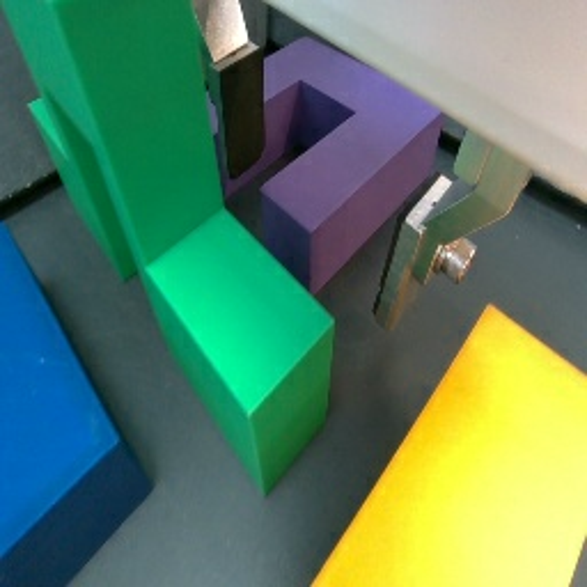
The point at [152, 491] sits 4.7 in from the camera.
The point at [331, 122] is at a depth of 7.6 in.
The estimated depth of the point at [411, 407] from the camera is 5.2 in.
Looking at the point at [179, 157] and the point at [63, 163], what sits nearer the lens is the point at [179, 157].
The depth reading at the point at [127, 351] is 5.8 in.
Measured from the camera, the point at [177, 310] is 3.9 in away.
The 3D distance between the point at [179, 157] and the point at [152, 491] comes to 3.2 in.
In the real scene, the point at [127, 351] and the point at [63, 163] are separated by 2.8 in, point to point.
